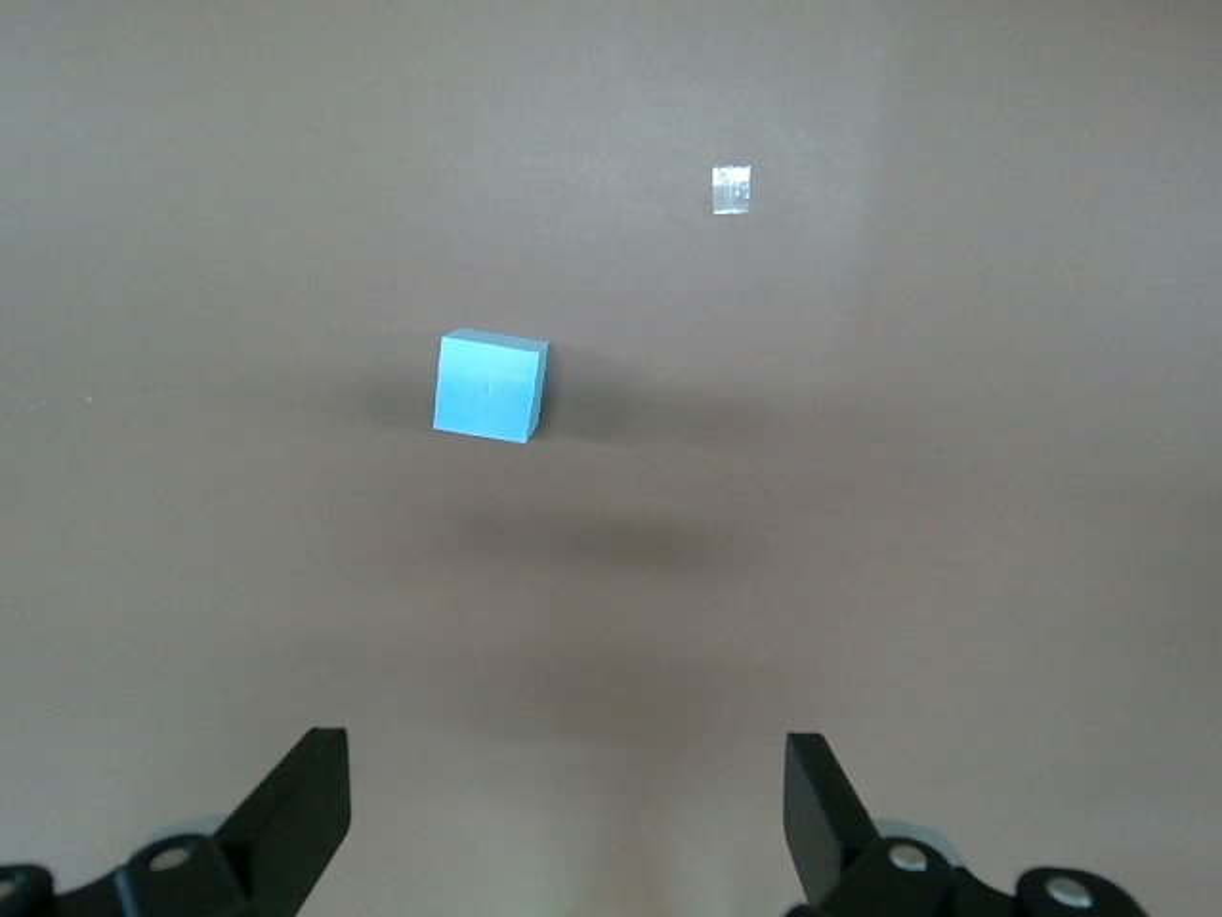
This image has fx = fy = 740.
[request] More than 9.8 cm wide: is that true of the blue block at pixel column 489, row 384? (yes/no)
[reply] no
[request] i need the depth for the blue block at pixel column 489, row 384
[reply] The blue block at pixel column 489, row 384 sits about 0.472 m away.
